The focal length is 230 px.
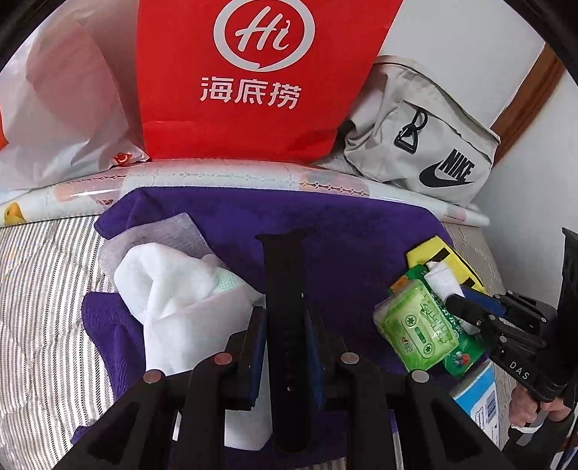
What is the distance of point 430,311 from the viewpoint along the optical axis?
161 mm

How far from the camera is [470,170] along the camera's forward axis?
29.2 cm

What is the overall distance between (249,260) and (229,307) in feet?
0.30

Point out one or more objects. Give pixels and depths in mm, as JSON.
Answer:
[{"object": "purple towel", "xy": [345, 226], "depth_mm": 236}, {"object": "white cloth", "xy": [175, 291], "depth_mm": 96}, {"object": "black strap", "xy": [287, 295], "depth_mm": 129}, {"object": "green packet", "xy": [418, 329], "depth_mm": 159}]

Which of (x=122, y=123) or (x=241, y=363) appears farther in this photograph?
(x=122, y=123)

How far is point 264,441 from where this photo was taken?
0.276ft

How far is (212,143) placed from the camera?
0.23 metres

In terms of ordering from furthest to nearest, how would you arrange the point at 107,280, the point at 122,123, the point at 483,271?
the point at 483,271 → the point at 122,123 → the point at 107,280

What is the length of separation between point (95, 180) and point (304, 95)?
0.708 ft

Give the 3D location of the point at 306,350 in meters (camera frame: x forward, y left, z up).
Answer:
(0.105, -0.009, -0.057)

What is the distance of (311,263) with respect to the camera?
0.21 m

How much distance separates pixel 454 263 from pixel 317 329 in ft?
0.70

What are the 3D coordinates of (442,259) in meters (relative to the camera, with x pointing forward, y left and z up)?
(0.223, -0.175, -0.024)

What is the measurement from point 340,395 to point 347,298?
0.14m

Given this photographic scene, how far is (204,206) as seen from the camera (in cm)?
18.5

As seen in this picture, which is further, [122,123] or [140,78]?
[122,123]

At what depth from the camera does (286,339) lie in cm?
11.3

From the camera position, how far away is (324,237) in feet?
0.75
